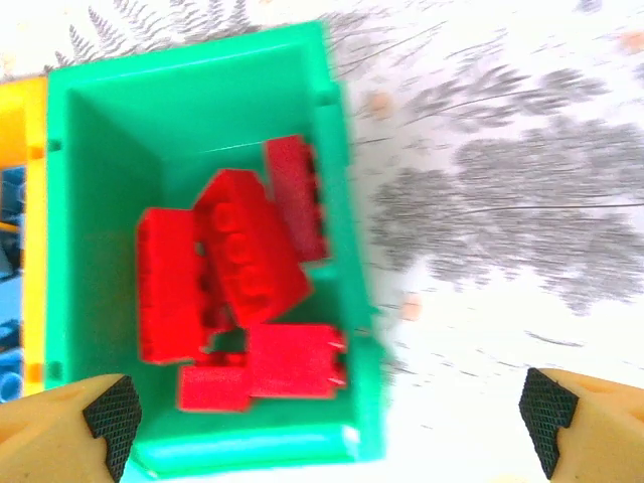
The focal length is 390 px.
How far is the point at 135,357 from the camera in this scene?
0.181 meters

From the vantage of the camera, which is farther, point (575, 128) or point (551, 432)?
point (575, 128)

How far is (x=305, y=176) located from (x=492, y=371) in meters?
0.135

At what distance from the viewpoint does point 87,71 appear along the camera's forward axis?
0.536 ft

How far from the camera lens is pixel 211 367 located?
0.589ft

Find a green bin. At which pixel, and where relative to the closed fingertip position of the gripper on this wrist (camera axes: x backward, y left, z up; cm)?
(334, 151), offset (-5.0, -0.2, 6.8)

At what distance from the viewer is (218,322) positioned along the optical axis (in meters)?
0.183

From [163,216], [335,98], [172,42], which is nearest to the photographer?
[335,98]

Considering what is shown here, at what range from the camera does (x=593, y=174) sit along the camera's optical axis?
207mm

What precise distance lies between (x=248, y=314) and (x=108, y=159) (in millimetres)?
99

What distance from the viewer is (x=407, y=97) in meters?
0.228

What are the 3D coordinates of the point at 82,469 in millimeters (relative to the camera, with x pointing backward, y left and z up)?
(-74, 46, -44)

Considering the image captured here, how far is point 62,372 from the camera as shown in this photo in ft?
0.462

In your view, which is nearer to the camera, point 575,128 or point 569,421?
point 569,421

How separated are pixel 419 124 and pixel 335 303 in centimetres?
11.2

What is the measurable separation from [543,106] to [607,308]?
0.113m

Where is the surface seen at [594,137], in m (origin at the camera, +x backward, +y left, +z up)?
(-0.211, -0.146, 0.056)

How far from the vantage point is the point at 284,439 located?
0.162 meters
